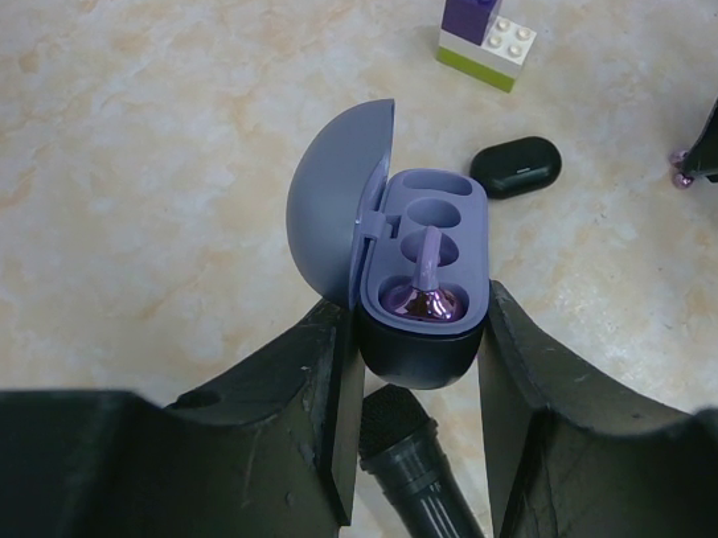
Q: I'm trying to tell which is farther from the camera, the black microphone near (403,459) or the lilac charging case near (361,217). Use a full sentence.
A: Looking at the black microphone near (403,459) and the lilac charging case near (361,217), the one further back is the black microphone.
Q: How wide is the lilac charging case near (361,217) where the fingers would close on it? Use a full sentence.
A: Edge to edge, the lilac charging case near (361,217) spans 0.060 m.
